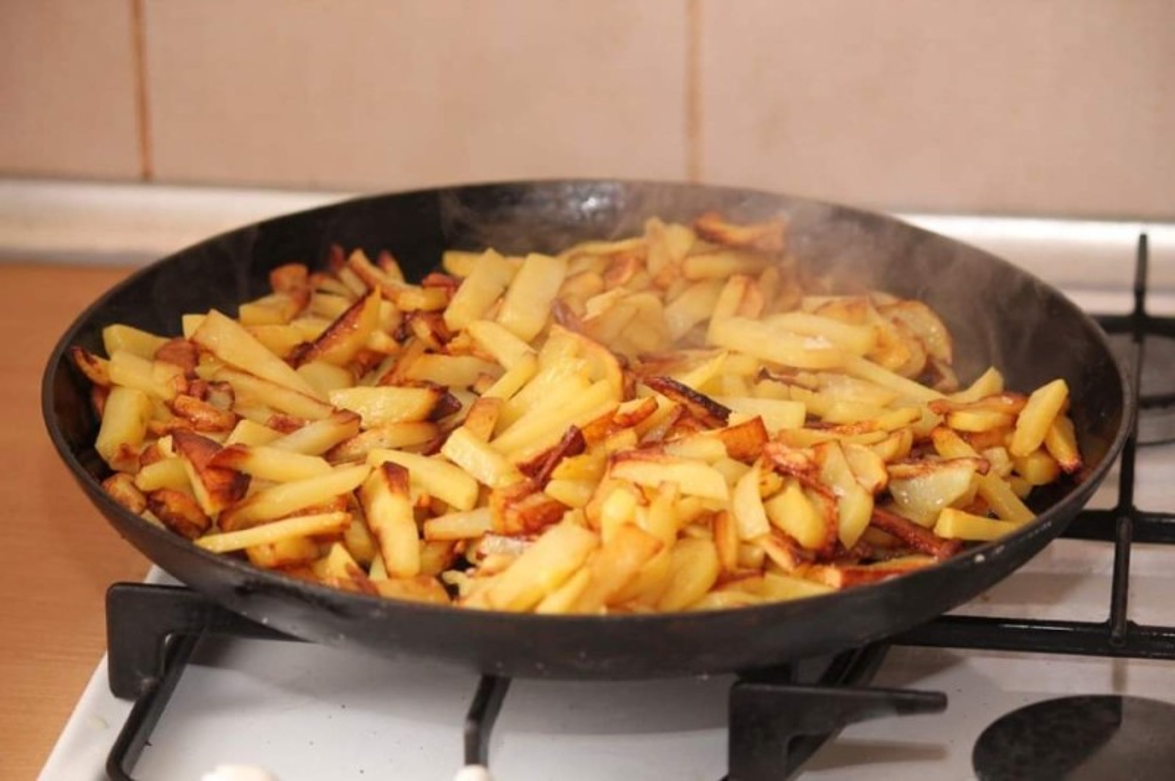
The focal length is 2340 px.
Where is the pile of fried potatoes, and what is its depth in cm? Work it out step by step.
Pixel: (572, 426)
Edge pixels: (102, 419), (1071, 433)
Apparent size = sqrt((1071 - 102)^2 + (433 - 419)^2) = 969 px
Actual size ≈ 25.1 cm
Depth = focal length * actual size / apparent size = 2340 * 25.1 / 969 = 60.6 cm
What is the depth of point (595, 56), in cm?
80.4
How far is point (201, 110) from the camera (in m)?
0.833
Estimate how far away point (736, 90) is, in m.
0.802
